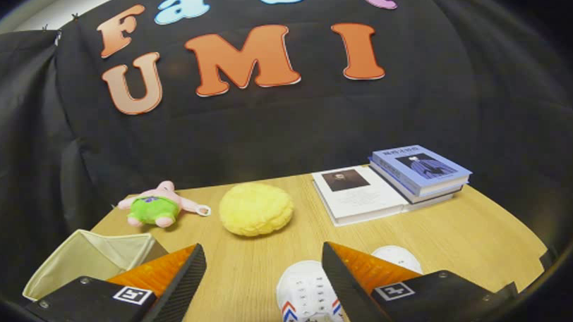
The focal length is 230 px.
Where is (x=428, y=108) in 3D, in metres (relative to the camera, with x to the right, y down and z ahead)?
(0.571, -0.240, 0.775)

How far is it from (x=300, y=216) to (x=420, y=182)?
0.966 ft

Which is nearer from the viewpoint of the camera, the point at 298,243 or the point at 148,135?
the point at 298,243

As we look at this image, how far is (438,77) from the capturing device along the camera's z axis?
2.377ft

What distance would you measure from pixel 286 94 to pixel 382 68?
0.366 metres

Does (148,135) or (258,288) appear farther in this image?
(148,135)

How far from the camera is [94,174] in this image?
0.837 metres

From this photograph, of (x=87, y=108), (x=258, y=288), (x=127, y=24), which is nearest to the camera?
(x=258, y=288)

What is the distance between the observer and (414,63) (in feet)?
2.316

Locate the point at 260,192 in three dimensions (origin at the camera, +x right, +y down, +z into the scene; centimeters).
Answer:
(-5.4, 7.3, 46.8)

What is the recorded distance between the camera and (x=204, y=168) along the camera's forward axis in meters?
0.844

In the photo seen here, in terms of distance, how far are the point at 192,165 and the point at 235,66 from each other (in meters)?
0.453

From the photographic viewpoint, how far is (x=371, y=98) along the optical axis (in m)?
0.758

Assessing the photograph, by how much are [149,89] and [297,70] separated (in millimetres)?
530

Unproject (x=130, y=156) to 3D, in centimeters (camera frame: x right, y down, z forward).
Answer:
(-64.6, -2.6, 80.9)

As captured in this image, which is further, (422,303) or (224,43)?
(224,43)

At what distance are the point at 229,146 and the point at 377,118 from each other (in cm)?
55.3

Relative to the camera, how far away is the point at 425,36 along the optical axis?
0.664 m

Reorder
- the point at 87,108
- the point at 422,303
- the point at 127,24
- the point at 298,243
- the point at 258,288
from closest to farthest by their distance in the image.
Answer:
the point at 422,303
the point at 258,288
the point at 298,243
the point at 127,24
the point at 87,108

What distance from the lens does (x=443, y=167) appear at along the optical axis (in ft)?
1.629

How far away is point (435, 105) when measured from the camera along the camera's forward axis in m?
0.769

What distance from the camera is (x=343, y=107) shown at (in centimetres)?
76.9

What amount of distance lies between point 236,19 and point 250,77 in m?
0.249
